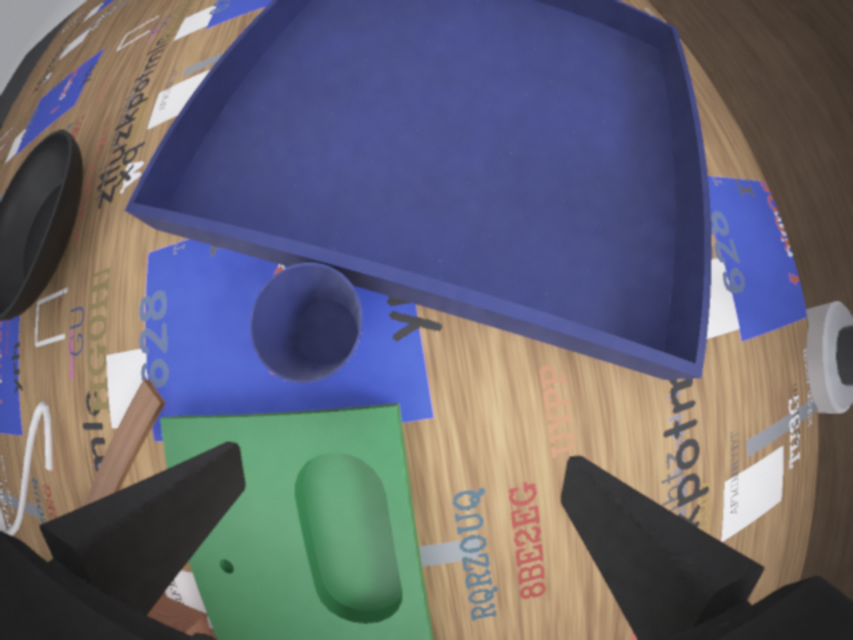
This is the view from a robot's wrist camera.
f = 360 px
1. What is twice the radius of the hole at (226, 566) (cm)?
0.9
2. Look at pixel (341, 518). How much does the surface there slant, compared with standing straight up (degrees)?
90
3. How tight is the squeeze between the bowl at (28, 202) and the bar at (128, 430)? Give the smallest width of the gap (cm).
11.9
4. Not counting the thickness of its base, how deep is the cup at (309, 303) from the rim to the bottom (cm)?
3.2
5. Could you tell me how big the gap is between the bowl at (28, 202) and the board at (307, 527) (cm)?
14.7
